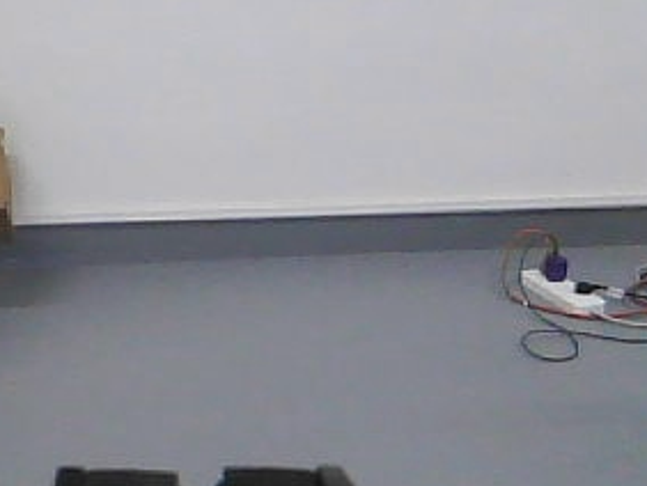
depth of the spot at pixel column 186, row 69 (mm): 2475
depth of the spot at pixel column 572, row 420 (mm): 2012
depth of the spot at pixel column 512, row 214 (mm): 2740
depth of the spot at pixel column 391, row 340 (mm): 2270
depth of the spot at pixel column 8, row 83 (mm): 2417
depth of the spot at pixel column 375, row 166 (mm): 2642
